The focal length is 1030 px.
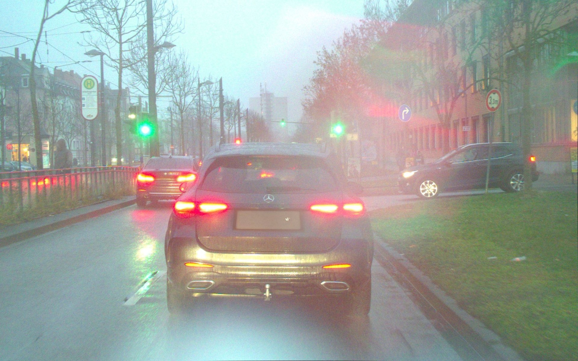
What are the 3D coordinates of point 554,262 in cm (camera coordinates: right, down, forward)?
(308, 98, 1186)

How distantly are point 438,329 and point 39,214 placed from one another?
1424 cm

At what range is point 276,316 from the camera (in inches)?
327

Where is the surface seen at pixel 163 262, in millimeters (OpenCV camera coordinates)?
(-1007, 689, 8371)

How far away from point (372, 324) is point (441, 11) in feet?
90.4

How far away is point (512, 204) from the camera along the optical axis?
2317 cm

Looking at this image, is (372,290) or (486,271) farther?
(486,271)

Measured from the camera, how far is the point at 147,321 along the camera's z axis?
8.33 m

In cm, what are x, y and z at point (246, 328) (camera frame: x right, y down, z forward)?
(-33, 121, 831)

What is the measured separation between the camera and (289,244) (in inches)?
330

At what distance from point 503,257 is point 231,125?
5760 mm

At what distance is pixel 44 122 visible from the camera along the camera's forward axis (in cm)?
2523

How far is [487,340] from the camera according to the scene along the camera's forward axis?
8.00 meters

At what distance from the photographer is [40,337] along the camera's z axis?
27.5ft

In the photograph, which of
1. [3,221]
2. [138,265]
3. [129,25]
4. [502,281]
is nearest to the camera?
[138,265]

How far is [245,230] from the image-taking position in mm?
8340

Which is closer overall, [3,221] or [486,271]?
[486,271]

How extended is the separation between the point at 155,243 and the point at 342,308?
160 cm

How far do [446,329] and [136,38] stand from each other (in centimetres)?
3096

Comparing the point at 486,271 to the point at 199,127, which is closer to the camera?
the point at 199,127

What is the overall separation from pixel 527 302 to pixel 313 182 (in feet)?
8.34

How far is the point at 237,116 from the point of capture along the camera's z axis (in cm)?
836

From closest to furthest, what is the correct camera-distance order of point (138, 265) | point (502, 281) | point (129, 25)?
point (138, 265), point (502, 281), point (129, 25)
